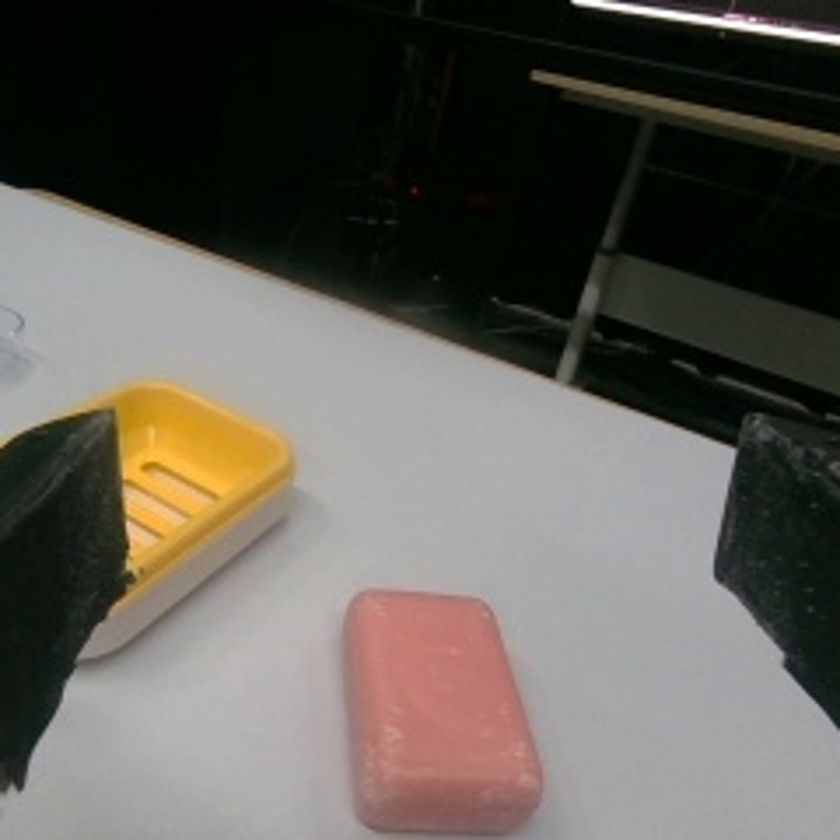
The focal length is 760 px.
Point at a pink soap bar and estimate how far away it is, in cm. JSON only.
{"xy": [446, 764], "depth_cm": 21.3}
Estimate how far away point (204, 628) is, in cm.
27.7
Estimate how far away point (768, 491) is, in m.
0.084
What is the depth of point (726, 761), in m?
0.262
